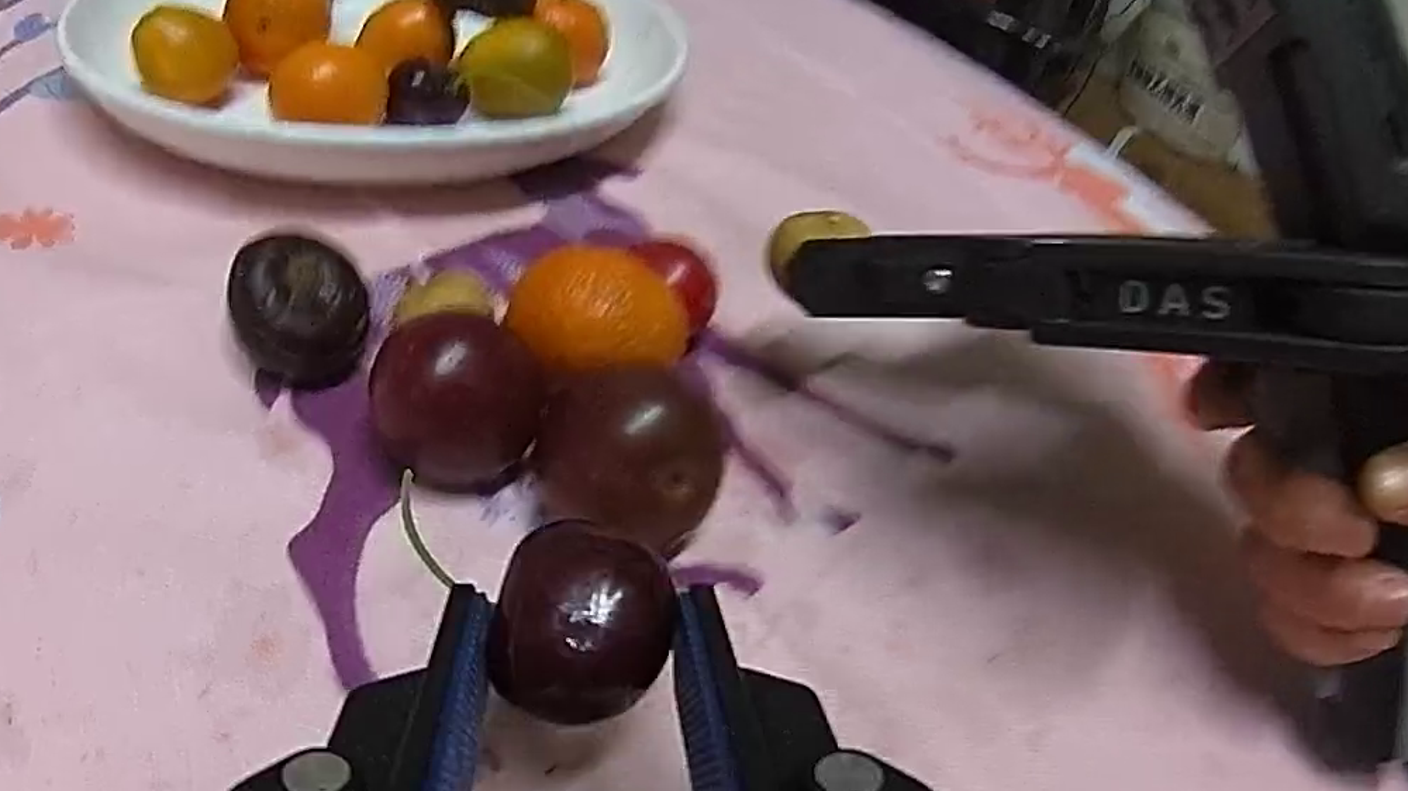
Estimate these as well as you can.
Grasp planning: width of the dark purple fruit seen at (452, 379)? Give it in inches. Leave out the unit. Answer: 1.5
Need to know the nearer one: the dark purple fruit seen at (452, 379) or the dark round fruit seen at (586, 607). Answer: dark round fruit
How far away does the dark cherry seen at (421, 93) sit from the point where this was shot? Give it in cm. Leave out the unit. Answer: 27.3
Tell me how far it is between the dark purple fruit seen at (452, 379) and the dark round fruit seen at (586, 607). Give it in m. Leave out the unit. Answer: 0.071
